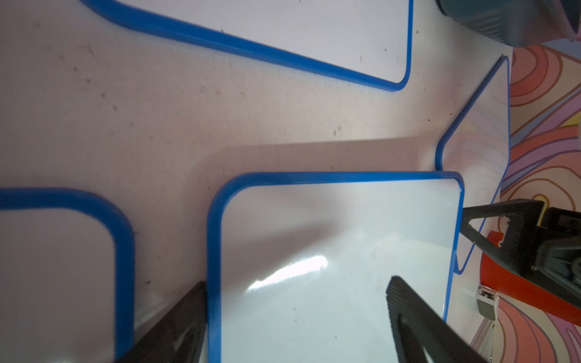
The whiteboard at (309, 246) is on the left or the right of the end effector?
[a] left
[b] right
b
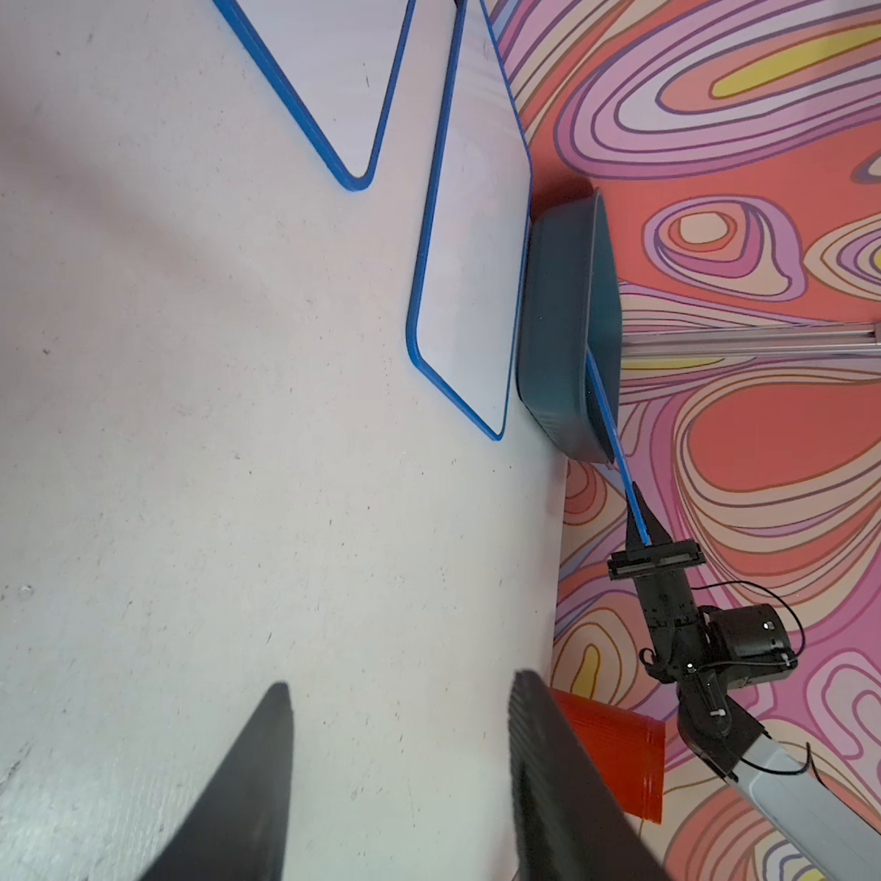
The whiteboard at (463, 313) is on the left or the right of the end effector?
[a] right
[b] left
a
